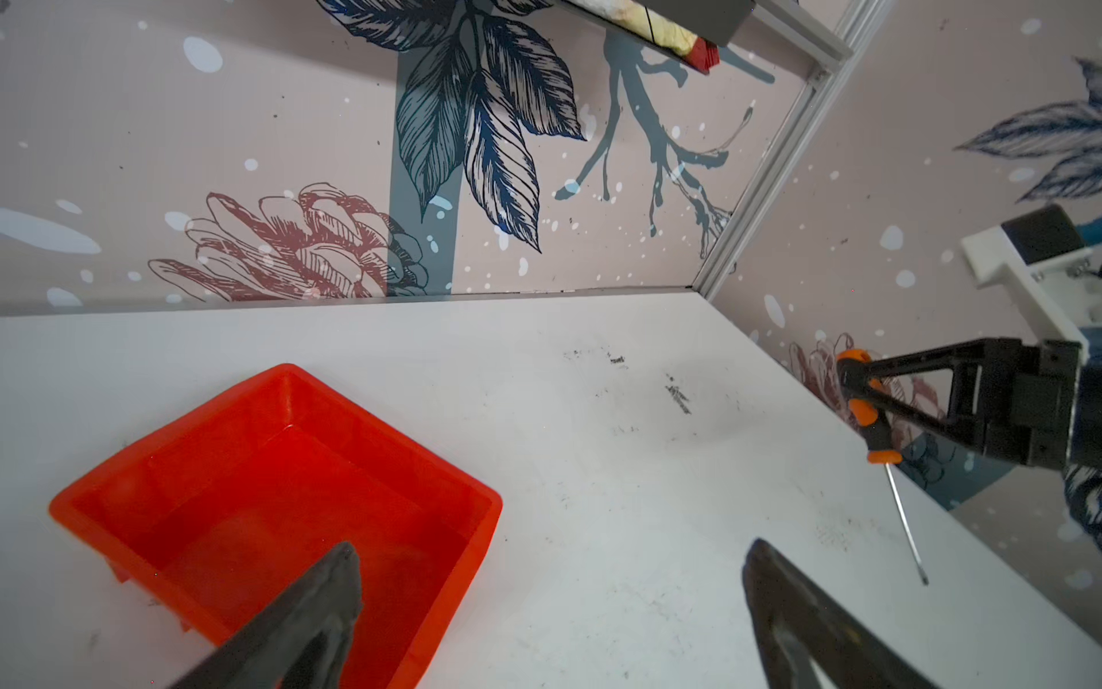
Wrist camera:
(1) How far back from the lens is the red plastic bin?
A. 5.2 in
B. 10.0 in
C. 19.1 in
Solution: B
